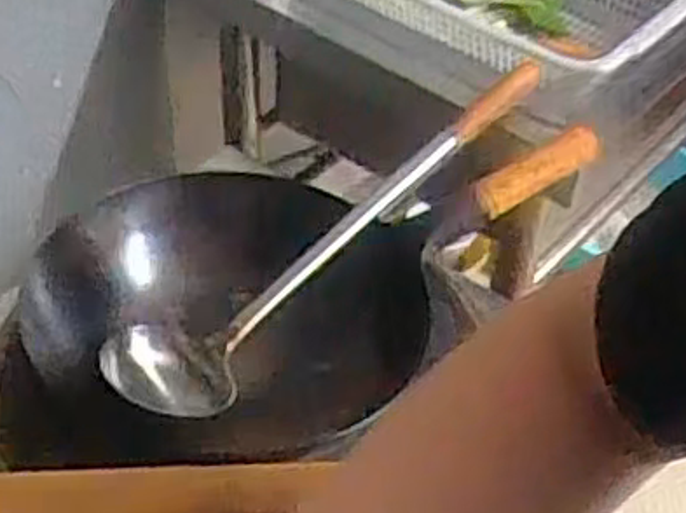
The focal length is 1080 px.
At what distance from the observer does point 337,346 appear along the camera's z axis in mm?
923

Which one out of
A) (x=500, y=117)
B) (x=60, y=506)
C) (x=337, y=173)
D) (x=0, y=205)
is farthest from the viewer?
(x=337, y=173)

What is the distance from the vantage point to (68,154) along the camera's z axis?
1172mm

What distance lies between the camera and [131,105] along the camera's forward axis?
1.176 metres

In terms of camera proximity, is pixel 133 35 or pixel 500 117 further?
pixel 133 35

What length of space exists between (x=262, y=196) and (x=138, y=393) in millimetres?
196

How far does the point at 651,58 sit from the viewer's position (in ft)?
3.546

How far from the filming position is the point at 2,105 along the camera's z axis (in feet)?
3.606

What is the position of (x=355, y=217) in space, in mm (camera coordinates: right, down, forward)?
(11, -34, 922)

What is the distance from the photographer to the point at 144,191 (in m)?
0.892

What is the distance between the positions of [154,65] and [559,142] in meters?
0.470

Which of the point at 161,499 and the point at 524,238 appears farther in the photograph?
the point at 524,238

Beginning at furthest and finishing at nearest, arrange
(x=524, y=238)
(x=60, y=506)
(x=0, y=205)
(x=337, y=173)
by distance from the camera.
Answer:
(x=337, y=173), (x=0, y=205), (x=524, y=238), (x=60, y=506)

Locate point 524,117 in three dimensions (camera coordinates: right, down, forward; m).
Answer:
(0.166, -0.127, 0.972)

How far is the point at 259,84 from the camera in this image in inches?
49.25

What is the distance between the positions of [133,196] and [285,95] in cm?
43.5

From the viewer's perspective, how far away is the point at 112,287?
86.5 centimetres

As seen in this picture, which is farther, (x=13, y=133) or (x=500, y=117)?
(x=13, y=133)

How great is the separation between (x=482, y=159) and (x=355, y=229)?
0.435ft

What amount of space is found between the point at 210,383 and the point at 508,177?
29.9cm

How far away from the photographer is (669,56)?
1070 mm

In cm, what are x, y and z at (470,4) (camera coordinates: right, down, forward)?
(15.1, -29.9, 126.0)

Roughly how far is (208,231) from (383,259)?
148mm
